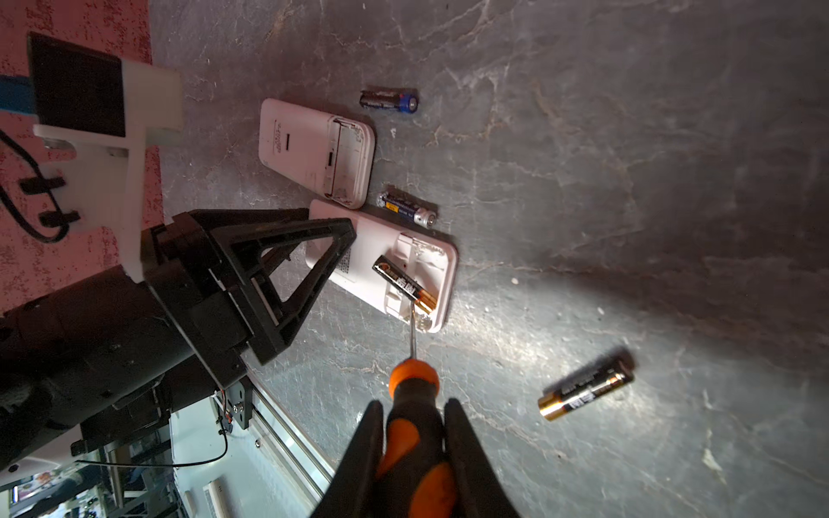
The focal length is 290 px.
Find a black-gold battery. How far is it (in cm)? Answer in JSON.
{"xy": [586, 385], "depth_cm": 12.6}
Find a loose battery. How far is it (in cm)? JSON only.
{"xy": [406, 210], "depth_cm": 17.5}
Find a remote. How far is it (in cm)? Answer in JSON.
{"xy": [372, 238], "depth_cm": 18.5}
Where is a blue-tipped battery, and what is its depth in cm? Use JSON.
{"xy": [389, 99], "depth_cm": 17.3}
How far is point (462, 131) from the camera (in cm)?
15.7
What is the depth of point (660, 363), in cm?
11.7
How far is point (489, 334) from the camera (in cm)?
16.2
